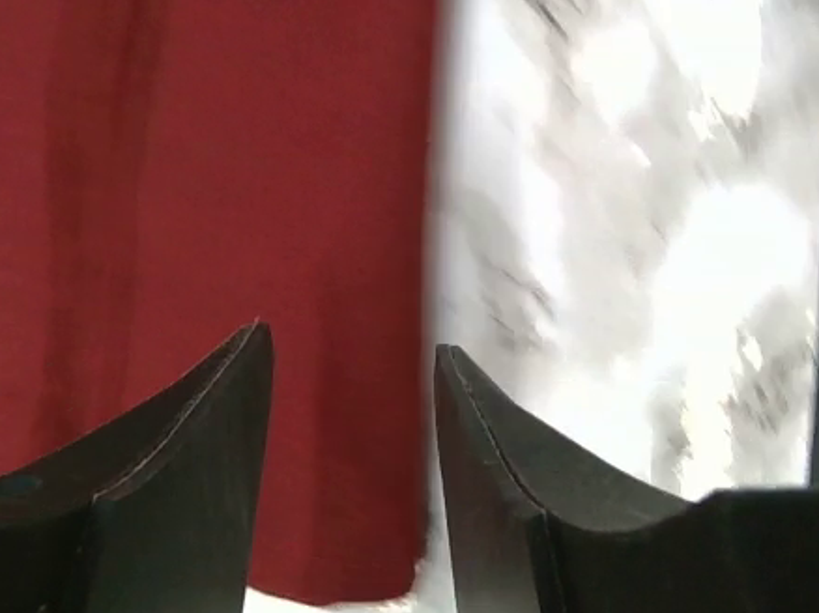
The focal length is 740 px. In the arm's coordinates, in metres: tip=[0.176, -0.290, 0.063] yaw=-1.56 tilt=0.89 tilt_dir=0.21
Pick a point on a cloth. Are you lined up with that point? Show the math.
Cloth: at (148, 150)
Where the gripper would land, going straight down: (389, 343)
Offset right in the image ≈ -0.063 m
Offset up in the image ≈ 0.051 m
Image right, in the arm's axes = (cos(yaw), sin(yaw)) = (cos(-1.56), sin(-1.56)) = (0.011, -1.000)
Image up, in the arm's axes = (-sin(yaw), cos(yaw)) = (1.000, 0.011)
Move = offset right × image right + offset up × image up = -0.063 × (0.011, -1.000) + 0.051 × (1.000, 0.011) = (0.050, 0.064) m
New position = tip + move = (0.176, -0.290) + (0.050, 0.064) = (0.226, -0.226) m
Distance to move = √(0.050² + 0.064²) = 0.081 m
Lined up (within 0.02 m)? 0.081 ≥ 0.02, so no
